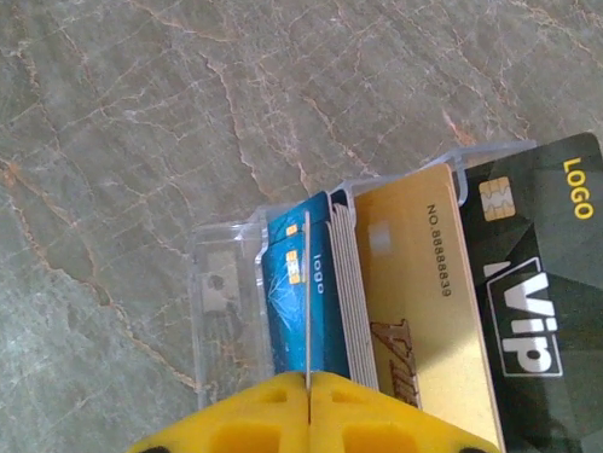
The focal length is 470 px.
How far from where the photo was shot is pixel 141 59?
0.717ft

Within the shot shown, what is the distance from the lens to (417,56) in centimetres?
23.6

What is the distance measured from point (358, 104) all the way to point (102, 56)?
0.12 m

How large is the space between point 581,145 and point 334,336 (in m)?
0.08

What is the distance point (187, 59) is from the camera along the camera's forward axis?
221 millimetres

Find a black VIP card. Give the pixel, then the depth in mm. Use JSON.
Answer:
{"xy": [556, 337], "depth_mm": 116}

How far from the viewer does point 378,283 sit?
5.55 inches

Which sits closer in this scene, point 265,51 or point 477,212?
point 477,212

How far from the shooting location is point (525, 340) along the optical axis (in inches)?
4.77

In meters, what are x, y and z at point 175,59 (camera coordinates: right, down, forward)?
(-0.059, -0.078, 0.220)

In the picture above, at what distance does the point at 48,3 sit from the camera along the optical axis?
0.716 feet

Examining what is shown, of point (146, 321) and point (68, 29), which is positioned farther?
point (68, 29)

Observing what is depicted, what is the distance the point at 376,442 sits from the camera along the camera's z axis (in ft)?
0.24

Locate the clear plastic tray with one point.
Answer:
[209, 283]

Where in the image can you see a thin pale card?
(306, 283)

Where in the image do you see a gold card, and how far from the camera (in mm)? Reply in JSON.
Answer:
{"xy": [421, 289], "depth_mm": 130}

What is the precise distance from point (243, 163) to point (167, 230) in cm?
4.5

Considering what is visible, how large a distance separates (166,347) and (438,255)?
12.3cm

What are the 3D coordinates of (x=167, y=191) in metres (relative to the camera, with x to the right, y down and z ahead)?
(-0.059, -0.015, 0.208)

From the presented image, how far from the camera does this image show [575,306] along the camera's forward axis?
0.11 meters

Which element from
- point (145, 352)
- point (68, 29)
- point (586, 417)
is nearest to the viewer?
point (586, 417)
